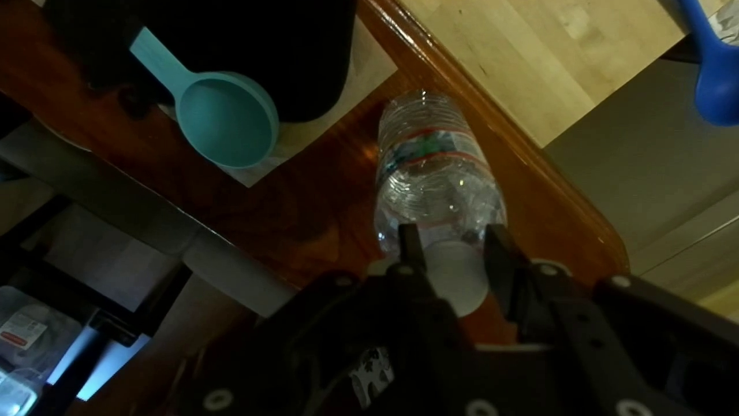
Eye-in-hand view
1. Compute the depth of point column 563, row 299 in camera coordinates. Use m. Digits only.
0.106
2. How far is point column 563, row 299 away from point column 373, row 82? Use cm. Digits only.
24.9
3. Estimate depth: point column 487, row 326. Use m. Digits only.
0.487
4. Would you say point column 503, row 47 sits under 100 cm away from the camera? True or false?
True.
